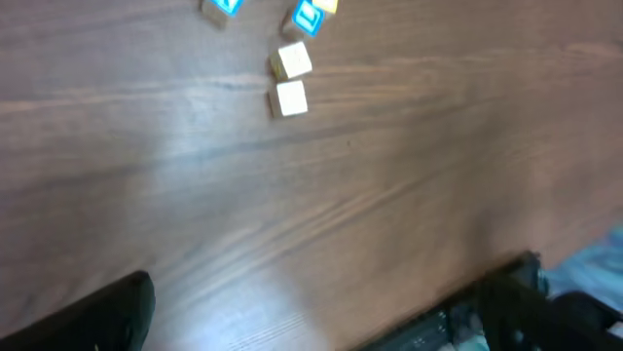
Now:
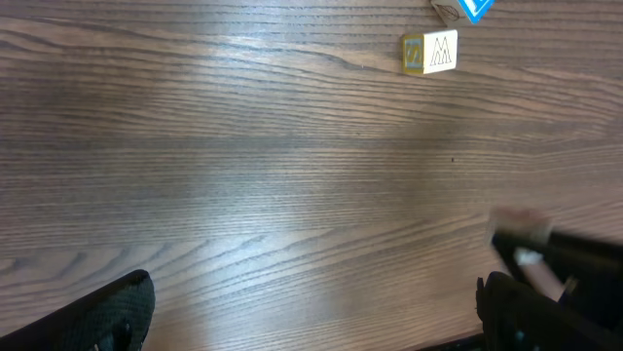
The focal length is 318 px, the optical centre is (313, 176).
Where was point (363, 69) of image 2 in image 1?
[246, 87]
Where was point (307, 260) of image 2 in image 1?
[249, 259]
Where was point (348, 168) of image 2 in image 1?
[260, 167]
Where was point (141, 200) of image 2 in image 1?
[82, 232]
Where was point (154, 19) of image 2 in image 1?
[65, 83]
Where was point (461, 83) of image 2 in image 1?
[330, 82]
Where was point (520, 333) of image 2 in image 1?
on the gripper
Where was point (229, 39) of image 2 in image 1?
[130, 86]
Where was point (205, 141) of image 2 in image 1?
[129, 169]
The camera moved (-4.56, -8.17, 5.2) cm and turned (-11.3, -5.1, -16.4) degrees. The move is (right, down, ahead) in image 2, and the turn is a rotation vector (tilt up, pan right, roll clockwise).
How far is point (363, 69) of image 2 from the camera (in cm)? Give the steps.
Same point in image 1: (246, 87)
Lens distortion: small
Corrected for the turn = (246, 87) rotated by (11.3, 5.1, 16.4) degrees = (309, 4)
Disparity in y = 4 - 69 = -65 px
Pixels from centre = 4 - 176 = -172 px
Depth = (focal length * move down - pixels from centre * move ahead) / disparity = (318 * (-8.17) - (-172) * 5.2) / (-65) = (-2598.06 - (-894.4)) / (-65) = -1703.66 / (-65) = 26.2 cm
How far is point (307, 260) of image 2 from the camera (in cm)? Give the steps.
Same point in image 1: (249, 259)
Lens distortion: small
Corrected for the turn = (249, 259) rotated by (11.3, 5.1, 16.4) degrees = (268, 178)
Disparity in y = 178 - 260 = -82 px
Pixels from centre = 178 - 176 = 2 px
Depth = (focal length * move down - pixels from centre * move ahead) / disparity = (318 * (-8.17) - 2 * 5.2) / (-82) = (-2598.06 - 10.4) / (-82) = -2608.46 / (-82) = 31.8 cm
